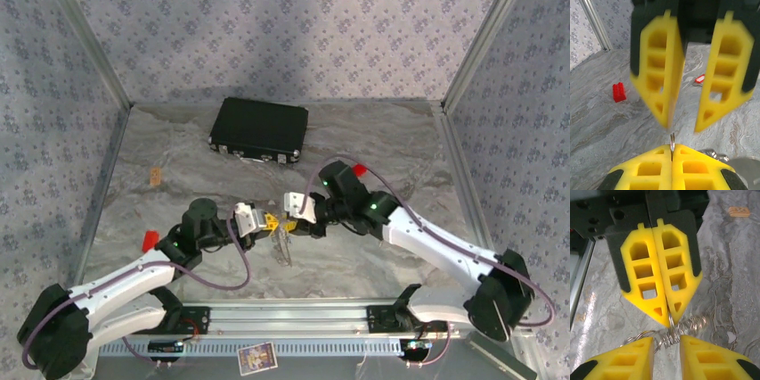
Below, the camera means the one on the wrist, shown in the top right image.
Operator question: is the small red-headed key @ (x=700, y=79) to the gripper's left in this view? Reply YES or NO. NO
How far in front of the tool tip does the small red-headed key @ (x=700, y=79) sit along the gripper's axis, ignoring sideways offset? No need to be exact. Roughly 35cm ahead of the tips.
